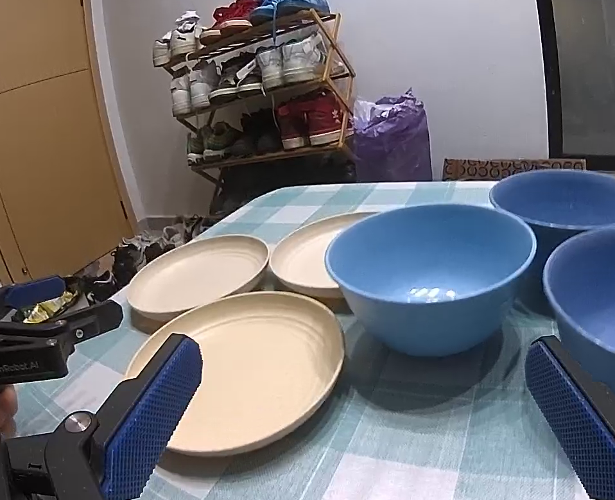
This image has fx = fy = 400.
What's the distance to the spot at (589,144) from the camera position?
Around 59.2 in.
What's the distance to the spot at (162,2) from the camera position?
Around 60.7 in.
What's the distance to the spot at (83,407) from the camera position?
Around 12.4 in.
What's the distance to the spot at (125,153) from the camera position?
Around 82.7 in.
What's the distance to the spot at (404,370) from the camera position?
Around 11.6 in.
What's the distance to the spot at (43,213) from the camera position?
Around 67.3 in.
